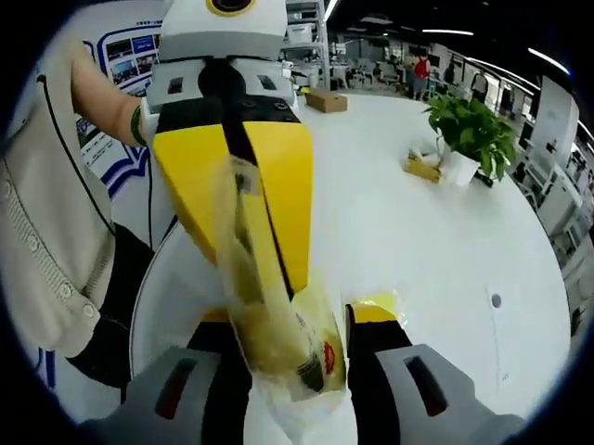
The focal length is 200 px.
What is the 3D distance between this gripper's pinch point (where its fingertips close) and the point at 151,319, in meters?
0.295

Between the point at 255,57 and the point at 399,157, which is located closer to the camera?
the point at 255,57

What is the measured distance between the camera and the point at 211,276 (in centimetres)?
36.3

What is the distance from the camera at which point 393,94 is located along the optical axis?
4067 millimetres

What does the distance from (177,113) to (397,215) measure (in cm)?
51.8

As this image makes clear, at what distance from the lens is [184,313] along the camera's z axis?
0.947ft

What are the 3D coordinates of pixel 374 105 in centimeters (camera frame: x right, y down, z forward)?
(54.1, -81.8, 115.1)

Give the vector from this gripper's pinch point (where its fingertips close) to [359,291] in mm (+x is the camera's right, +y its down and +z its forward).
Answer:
(109, 87, 227)

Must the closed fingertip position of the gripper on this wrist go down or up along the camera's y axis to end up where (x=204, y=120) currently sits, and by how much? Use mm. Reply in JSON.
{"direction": "up", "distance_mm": 87}

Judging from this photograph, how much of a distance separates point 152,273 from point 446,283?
0.582m

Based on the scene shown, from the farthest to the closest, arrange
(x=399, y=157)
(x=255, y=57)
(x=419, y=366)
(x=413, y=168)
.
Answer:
(x=399, y=157) > (x=413, y=168) > (x=255, y=57) > (x=419, y=366)

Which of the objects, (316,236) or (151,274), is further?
(316,236)

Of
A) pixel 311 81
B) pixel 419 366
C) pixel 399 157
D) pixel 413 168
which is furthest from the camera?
pixel 311 81

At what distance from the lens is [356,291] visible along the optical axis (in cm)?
35.6

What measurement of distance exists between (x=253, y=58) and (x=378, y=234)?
434 millimetres

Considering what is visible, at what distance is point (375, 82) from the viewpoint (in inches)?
166.00

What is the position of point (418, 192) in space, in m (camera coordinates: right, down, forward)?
(0.368, -0.084, 0.521)

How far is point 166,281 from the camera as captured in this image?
0.276 m

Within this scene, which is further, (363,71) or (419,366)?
(363,71)

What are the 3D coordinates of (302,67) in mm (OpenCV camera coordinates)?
(39, -1716, 1713)

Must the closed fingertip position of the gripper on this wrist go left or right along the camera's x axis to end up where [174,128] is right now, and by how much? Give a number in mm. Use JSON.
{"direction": "left", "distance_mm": 50}

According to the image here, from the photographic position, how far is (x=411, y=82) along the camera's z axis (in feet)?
12.062

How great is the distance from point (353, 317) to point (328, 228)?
15.22 inches

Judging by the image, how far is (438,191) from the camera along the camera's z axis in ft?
1.684

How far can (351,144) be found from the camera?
0.743 metres

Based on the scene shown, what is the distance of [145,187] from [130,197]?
17.8cm

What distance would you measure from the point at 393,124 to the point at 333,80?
194.29 inches
